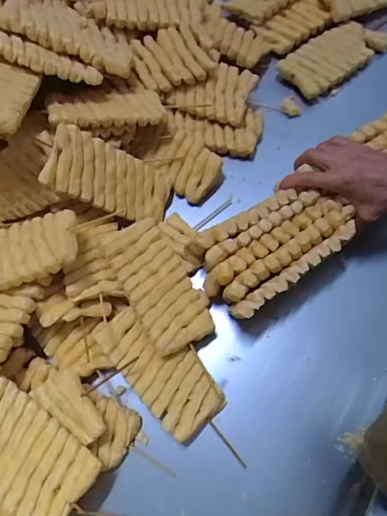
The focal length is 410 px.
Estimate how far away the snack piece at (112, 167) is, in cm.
48.3
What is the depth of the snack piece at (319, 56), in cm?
60.0
